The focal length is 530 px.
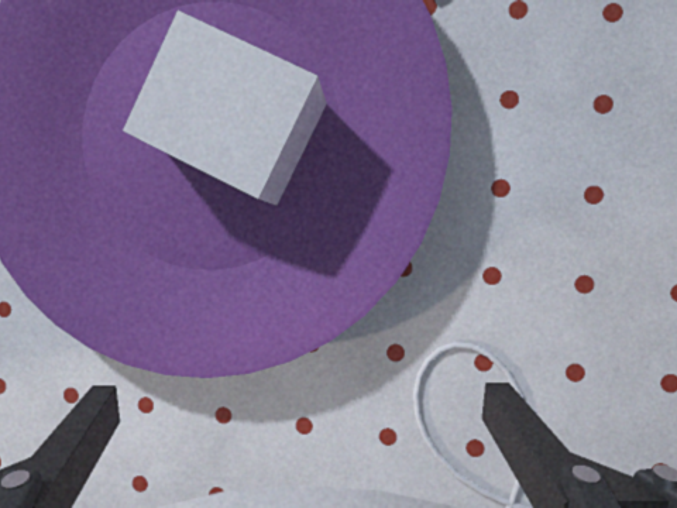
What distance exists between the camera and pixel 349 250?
0.830 feet

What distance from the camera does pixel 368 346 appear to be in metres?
0.267

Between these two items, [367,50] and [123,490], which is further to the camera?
[123,490]

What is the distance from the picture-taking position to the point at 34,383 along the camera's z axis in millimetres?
279

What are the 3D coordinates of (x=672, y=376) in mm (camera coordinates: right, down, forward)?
(156, 57, 258)

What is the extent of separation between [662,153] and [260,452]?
24.3 cm

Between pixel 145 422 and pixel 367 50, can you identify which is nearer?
pixel 367 50

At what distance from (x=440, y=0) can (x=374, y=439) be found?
0.219 metres

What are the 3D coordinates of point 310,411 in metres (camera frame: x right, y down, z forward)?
(-0.014, 0.081, 0.269)

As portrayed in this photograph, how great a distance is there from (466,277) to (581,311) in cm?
5.6

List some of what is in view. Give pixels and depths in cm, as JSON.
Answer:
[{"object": "plate", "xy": [178, 229], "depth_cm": 26.7}, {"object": "block", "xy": [227, 107], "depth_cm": 22.0}]

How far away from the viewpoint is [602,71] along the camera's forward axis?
0.257 meters

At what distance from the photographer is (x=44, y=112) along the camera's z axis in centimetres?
26.4

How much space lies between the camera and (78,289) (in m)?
0.258

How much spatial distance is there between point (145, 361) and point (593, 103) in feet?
0.807

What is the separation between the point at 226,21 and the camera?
26.3 cm

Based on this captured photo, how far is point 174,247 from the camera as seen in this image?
0.268 metres
